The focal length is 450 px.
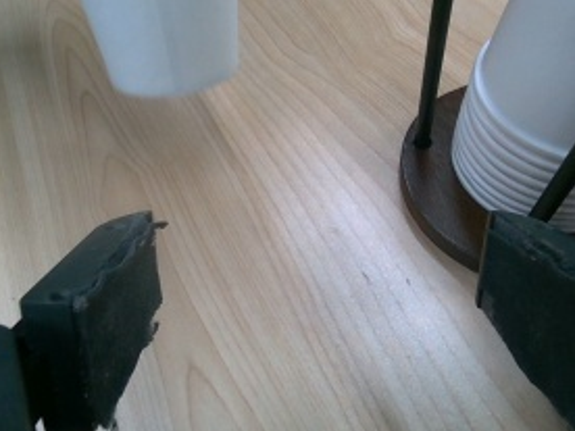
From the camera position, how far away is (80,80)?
10.98 inches

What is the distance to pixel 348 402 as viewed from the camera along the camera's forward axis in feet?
0.54

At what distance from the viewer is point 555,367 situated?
7.6 cm

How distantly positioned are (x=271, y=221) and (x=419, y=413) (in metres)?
0.10

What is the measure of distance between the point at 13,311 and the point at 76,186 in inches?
2.71

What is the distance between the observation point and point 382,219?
20.3 cm

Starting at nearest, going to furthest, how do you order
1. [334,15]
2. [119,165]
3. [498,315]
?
[498,315], [119,165], [334,15]

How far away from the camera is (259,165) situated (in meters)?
0.23

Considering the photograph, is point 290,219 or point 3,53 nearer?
point 290,219

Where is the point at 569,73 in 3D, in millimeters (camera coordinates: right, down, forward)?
(79, -40, 127)

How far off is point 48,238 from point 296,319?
13.0 centimetres

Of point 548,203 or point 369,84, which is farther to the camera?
point 369,84

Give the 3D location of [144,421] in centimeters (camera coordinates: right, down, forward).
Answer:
(-5.4, 7.8, 16.9)

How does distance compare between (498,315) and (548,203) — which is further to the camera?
(548,203)

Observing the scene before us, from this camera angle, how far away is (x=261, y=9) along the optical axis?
296mm

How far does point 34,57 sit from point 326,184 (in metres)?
0.22

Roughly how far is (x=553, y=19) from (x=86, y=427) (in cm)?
14.7

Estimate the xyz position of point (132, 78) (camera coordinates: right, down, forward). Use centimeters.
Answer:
(-5.8, -5.1, 16.8)

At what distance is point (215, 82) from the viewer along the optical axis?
0.571 feet

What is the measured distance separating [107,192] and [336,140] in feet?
0.39

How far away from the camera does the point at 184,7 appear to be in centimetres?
15.1

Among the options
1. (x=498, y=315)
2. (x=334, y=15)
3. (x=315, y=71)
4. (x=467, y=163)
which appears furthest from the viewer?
(x=334, y=15)

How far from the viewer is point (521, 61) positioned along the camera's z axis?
0.14 metres
